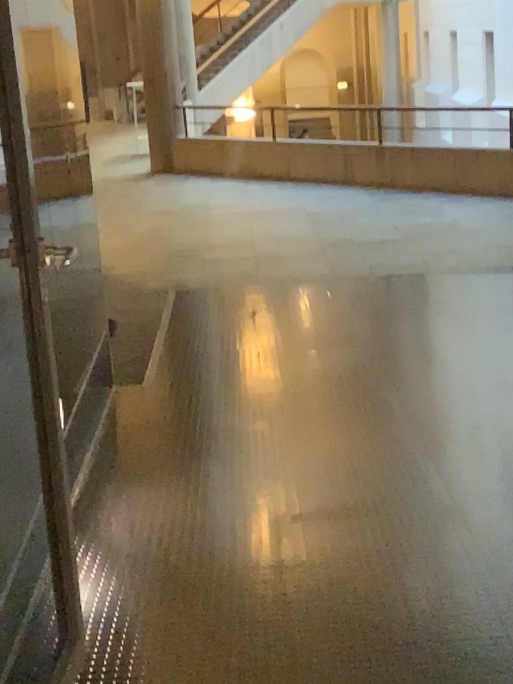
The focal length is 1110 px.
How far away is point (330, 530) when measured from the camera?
3666 millimetres

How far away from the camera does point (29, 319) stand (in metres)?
2.60

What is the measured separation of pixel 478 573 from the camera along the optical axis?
3302mm

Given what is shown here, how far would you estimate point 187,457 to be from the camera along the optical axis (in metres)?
4.38

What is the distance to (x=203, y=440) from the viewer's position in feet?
14.9

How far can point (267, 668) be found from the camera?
286cm

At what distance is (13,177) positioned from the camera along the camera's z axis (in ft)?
8.37

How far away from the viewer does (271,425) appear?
466 cm

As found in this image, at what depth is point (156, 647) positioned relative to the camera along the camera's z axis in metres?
3.02
